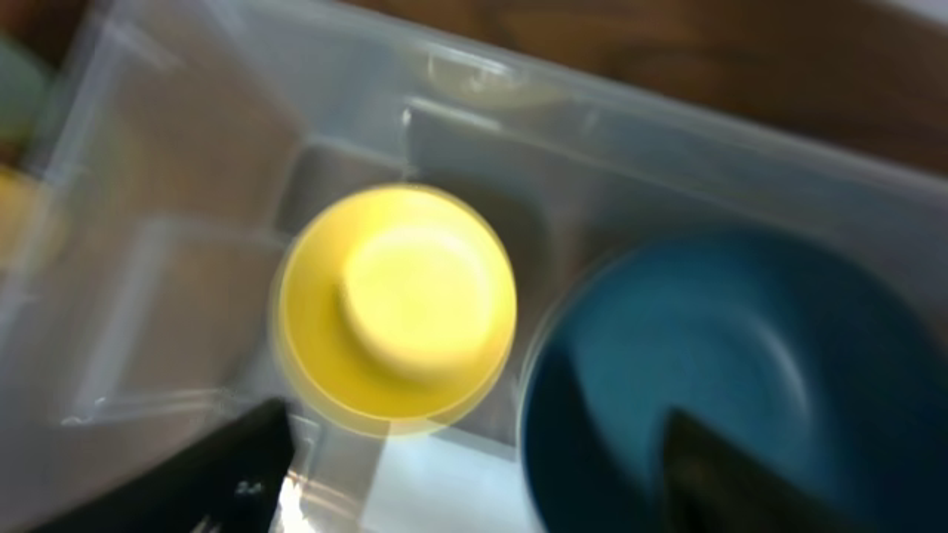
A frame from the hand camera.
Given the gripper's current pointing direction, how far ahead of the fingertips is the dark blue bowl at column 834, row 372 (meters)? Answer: Close to 0.094 meters.
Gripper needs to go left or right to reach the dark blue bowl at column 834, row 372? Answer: That's right.
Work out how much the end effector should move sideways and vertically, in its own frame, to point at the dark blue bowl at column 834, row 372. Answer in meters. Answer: Move 0.155 meters right and 0.055 meters down.
